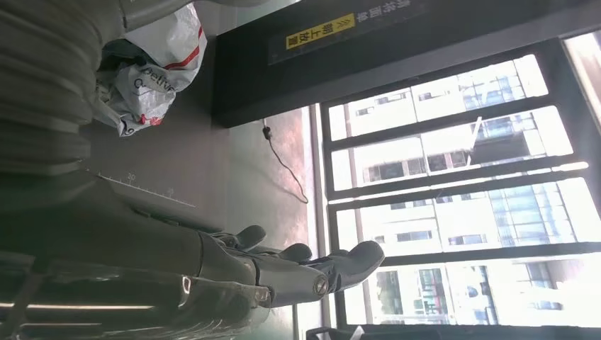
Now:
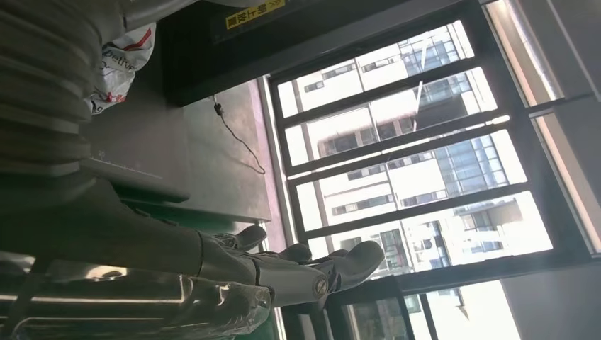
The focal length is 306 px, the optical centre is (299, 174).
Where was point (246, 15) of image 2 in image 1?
[310, 35]
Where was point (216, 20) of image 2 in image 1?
[275, 39]
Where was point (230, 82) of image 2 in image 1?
[283, 105]
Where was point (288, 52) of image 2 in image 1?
[353, 79]
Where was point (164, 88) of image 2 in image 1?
[211, 107]
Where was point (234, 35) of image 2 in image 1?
[294, 56]
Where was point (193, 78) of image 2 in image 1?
[244, 99]
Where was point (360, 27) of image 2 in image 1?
[443, 57]
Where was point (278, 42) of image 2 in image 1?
[342, 67]
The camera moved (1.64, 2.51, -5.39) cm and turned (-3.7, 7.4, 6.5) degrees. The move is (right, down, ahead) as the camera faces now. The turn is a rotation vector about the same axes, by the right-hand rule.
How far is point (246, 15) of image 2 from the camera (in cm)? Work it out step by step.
Same point in image 1: (310, 35)
Lens distortion: small
Corrected for the turn = (310, 35) rotated by (3.7, -7.4, -6.5) degrees = (253, 11)
Parallax in x = 253 − 246 = 7 px, too small to triangulate
Depth by eye ≈ 40.3 cm
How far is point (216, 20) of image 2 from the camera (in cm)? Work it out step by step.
Same point in image 1: (275, 39)
Lens distortion: small
Corrected for the turn = (275, 39) rotated by (3.7, -7.4, -6.5) degrees = (216, 17)
Parallax in y = 17 − 20 = -3 px, too small to triangulate
Depth by eye ≈ 41.8 cm
